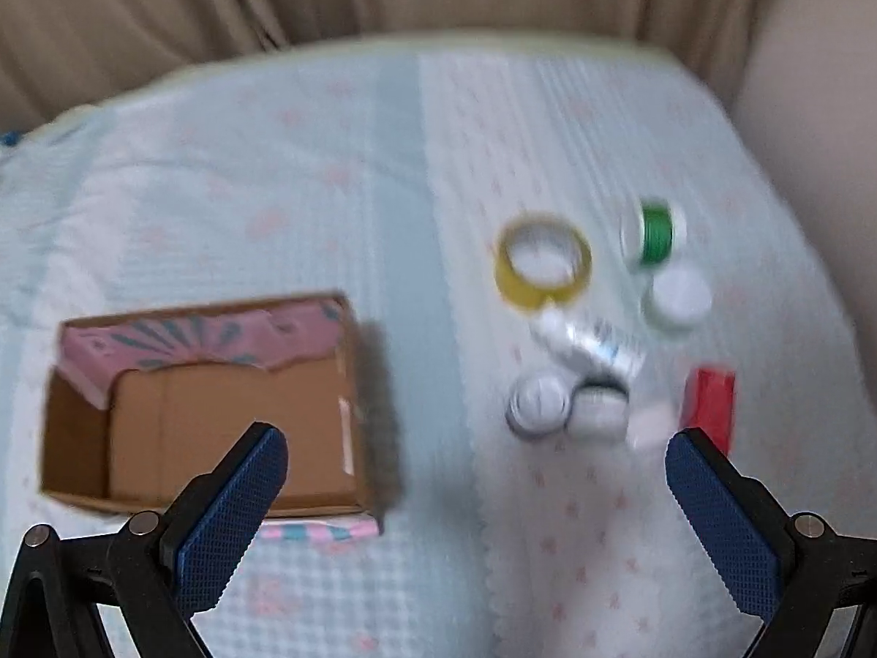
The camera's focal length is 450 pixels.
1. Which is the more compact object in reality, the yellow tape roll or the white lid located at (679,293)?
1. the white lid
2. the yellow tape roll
1
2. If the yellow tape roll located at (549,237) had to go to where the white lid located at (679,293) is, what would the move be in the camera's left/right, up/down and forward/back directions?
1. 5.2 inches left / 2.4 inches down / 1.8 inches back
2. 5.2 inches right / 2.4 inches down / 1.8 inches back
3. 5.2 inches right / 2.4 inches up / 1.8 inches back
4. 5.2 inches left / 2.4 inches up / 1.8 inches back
2
